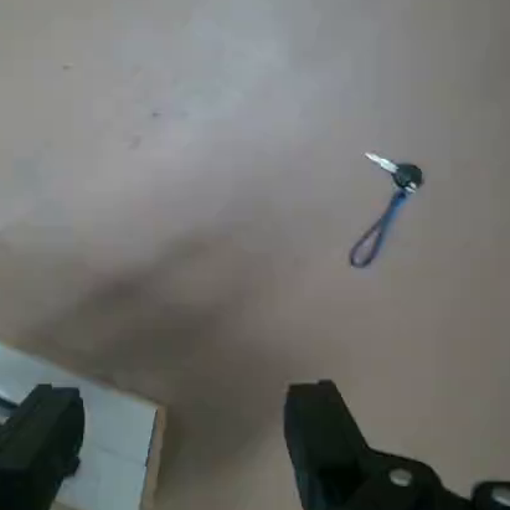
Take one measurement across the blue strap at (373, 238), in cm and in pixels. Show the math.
Real size ~ 10.0 cm
Endpoints: (353, 266), (407, 194)
Apparent size = sqrt((407 - 353)**2 + (266 - 194)**2) = 90 px
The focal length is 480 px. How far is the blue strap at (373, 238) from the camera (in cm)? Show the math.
Depth = focal length * real size / apparent size = 480 * 10.0 / 90 = 53.3 cm
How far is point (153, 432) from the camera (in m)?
0.514
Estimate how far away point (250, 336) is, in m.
0.559
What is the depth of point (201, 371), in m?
0.567
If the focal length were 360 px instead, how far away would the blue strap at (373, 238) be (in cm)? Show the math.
Depth = focal length * real size / apparent size = 360 * 10.0 / 90 = 40.0 cm
